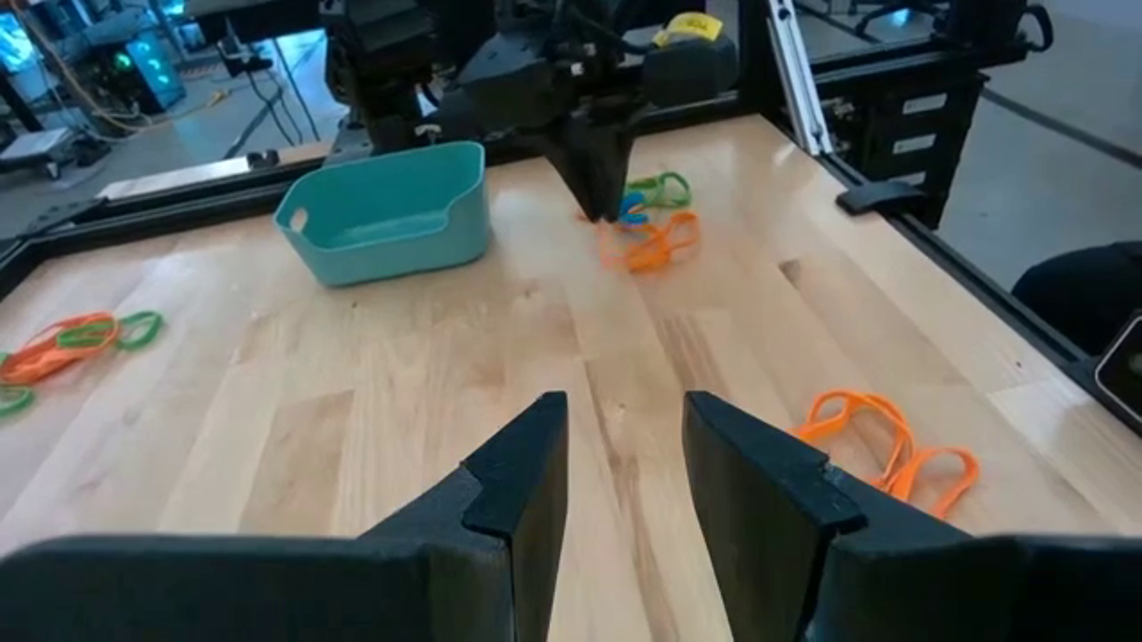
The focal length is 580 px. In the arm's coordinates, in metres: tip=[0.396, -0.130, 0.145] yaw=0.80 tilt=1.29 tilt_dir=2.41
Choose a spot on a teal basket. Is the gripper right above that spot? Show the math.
Teal basket: pixel (382, 216)
Where the gripper would land: below the image
Gap right in the image ≈ -0.192 m
Gap up in the image ≈ 0.373 m
Image right, in the arm's axes = (cos(yaw), sin(yaw)) = (cos(0.80), sin(0.80)) = (0.697, 0.717)
Image up, in the arm's axes = (-sin(yaw), cos(yaw)) = (-0.717, 0.697)
Move = gap right · image right + gap up · image up = -0.192 · (0.697, 0.717) + 0.373 · (-0.717, 0.697) = (-0.401, 0.122) m
Goal = tip + move = (0.396, -0.130) + (-0.401, 0.122) = (-0.005, -0.008) m
Length of the move = √((-0.401)² + 0.122²) = 0.419 m
Lined up (within 0.02 m)? 0.419 ≥ 0.02, so no
